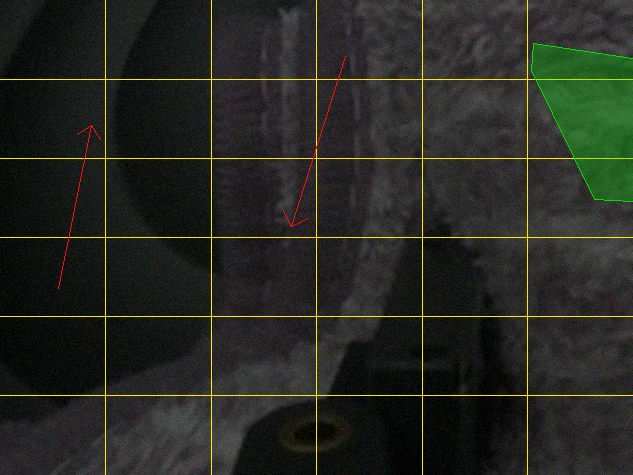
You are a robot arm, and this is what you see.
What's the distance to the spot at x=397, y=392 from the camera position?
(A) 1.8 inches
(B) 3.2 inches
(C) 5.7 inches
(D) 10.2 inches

B

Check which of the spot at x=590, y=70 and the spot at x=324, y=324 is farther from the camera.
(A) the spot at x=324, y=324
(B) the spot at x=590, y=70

A

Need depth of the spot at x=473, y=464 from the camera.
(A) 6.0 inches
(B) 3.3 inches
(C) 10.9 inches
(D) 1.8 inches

B

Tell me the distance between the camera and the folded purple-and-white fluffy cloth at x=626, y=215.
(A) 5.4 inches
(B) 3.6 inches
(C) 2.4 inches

B

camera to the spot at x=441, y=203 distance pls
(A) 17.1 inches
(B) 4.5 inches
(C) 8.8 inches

B

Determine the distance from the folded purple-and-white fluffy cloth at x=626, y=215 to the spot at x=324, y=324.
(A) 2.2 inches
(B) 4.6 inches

A

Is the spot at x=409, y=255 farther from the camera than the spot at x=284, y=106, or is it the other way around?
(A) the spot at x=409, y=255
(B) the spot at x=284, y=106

B

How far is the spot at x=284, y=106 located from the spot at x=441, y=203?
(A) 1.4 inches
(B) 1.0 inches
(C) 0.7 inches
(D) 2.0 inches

A

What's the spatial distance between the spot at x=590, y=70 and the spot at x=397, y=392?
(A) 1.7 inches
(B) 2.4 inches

A

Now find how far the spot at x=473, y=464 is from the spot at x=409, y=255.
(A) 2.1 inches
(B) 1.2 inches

B

